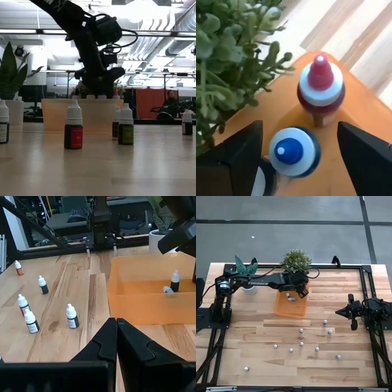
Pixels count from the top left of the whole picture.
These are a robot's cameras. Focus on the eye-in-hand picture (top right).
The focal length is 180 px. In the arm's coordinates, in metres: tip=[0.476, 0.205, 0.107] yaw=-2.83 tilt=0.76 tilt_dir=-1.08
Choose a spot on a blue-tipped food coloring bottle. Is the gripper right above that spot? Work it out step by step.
Blue-tipped food coloring bottle: pixel (290, 151)
Going straight down, the gripper lands at: (304, 130)
Offset right in the image ~ -0.007 m
Offset up in the image ~ -0.015 m
Image right, in the arm's axes = (cos(yaw), sin(yaw)) = (cos(-2.83), sin(-2.83)) = (-0.952, -0.307)
Image up, in the arm's axes = (-sin(yaw), cos(yaw)) = (0.307, -0.952)
Move = offset right * image right + offset up * image up = -0.007 * (-0.952, -0.307) + (-0.015) * (0.307, -0.952) = (0.002, 0.016) m
Goal = tip + move = (0.476, 0.205) + (0.002, 0.016) = (0.478, 0.221) m
Length of the move = sqrt(0.002**2 + 0.016**2) = 0.016 m
Lined up (within 0.02 m)? 0.016 < 0.02, so yes
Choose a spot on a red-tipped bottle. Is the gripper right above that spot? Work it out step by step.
Red-tipped bottle: pixel (320, 86)
Going straight down, the gripper lands at: (304, 130)
Offset right in the image ~ 0.012 m
Offset up in the image ~ 0.024 m
Image right, in the arm's axes = (cos(yaw), sin(yaw)) = (cos(-2.83), sin(-2.83)) = (-0.952, -0.307)
Image up, in the arm's axes = (-sin(yaw), cos(yaw)) = (0.307, -0.952)
Move = offset right * image right + offset up * image up = 0.012 * (-0.952, -0.307) + 0.024 * (0.307, -0.952) = (-0.004, -0.027) m
Goal = tip + move = (0.476, 0.205) + (-0.004, -0.027) = (0.472, 0.178) m
Length of the move = sqrt((-0.004)**2 + (-0.027)**2) = 0.027 m
Lined up (within 0.02 m)? 0.027 >= 0.02, so no
